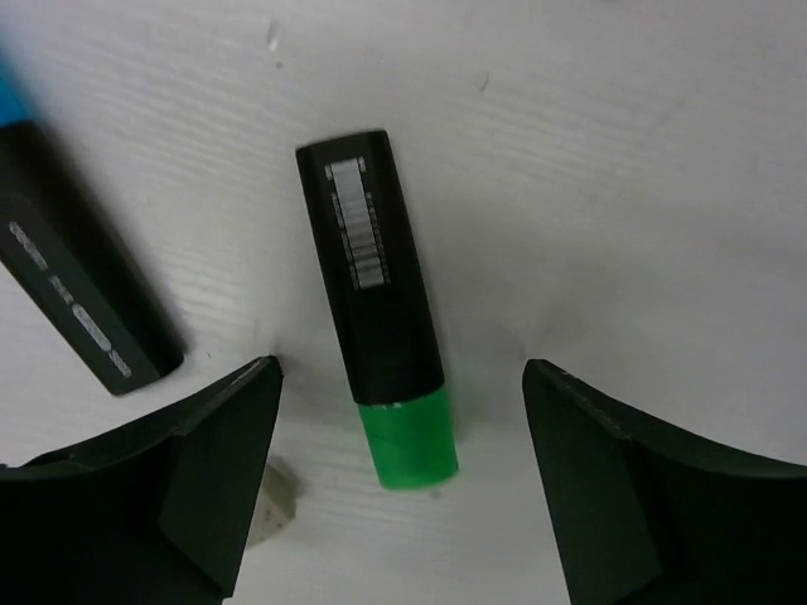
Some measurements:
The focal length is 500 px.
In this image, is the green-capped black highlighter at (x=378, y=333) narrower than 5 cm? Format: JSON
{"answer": true}
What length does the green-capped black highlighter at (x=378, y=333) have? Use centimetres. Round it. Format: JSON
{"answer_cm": 10}
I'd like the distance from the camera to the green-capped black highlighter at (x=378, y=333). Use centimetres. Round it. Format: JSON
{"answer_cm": 13}
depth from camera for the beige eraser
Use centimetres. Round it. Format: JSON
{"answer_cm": 15}
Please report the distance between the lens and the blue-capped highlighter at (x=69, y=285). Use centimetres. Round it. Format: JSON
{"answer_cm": 12}
